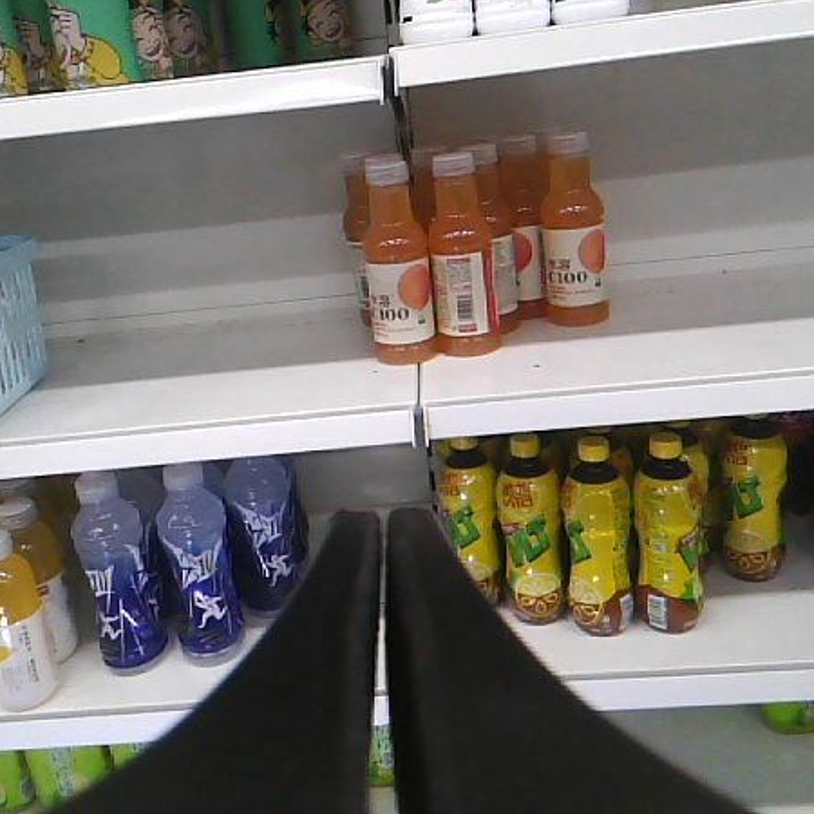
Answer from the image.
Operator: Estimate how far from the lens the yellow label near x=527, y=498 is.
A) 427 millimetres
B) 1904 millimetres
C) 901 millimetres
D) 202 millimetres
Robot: C
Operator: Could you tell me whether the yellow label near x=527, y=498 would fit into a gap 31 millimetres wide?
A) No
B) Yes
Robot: A
